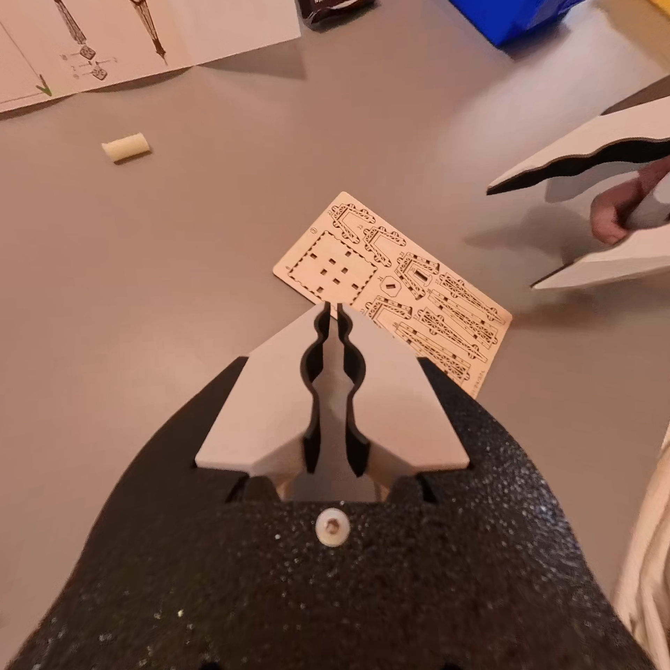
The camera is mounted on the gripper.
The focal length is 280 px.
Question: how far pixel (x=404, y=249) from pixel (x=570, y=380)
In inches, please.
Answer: 6.5 in

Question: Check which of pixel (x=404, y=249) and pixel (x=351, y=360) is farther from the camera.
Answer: pixel (x=404, y=249)

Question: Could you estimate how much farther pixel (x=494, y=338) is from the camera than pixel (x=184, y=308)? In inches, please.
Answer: 1.6 in

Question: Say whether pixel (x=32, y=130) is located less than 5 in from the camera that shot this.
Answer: no

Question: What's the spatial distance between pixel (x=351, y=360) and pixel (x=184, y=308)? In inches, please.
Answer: 4.8 in

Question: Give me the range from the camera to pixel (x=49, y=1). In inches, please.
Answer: 6.6 in

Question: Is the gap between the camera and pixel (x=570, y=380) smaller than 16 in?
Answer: yes

